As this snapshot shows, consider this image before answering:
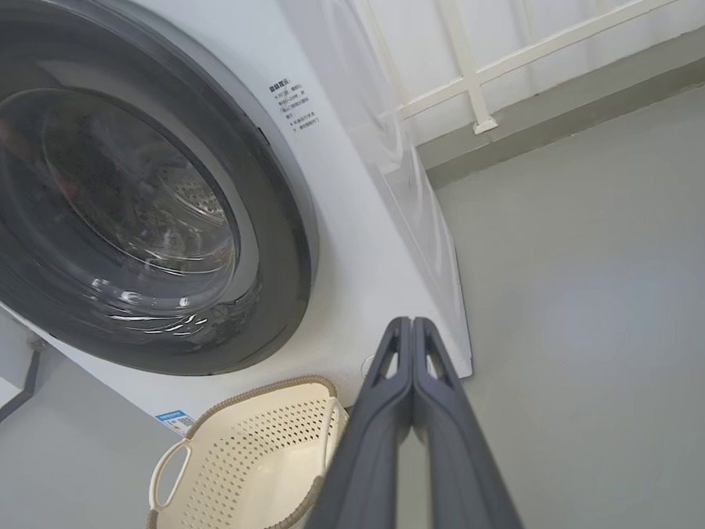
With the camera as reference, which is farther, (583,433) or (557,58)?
(557,58)

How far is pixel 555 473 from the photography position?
1.335ft

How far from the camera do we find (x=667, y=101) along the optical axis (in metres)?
0.854

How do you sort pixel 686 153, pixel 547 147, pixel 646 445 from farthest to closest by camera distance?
pixel 547 147 > pixel 686 153 > pixel 646 445

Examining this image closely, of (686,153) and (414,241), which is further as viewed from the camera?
(686,153)

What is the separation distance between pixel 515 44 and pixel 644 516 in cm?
107.3

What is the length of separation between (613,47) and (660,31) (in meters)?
0.128

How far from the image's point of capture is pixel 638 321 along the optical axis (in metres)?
0.486

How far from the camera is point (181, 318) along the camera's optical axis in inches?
20.75

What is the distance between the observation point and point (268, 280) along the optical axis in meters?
0.433

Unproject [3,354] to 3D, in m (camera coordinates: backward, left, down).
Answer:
(-1.432, 1.219, 0.316)

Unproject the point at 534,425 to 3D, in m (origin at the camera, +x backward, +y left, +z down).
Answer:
(-0.460, -0.234, 0.208)

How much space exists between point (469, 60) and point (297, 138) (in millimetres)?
816

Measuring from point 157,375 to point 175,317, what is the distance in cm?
17.1

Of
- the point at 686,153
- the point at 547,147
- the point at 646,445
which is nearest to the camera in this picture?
the point at 646,445

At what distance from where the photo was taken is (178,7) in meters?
0.332

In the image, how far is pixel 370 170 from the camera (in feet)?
1.322

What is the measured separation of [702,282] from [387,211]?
467 millimetres

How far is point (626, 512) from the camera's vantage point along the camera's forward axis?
0.342 metres

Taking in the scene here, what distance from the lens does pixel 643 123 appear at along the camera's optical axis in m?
0.836

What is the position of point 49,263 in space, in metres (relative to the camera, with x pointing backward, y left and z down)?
(-0.536, 0.394, -0.002)

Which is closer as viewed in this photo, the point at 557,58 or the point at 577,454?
the point at 577,454

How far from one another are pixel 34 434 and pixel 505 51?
1.771 meters
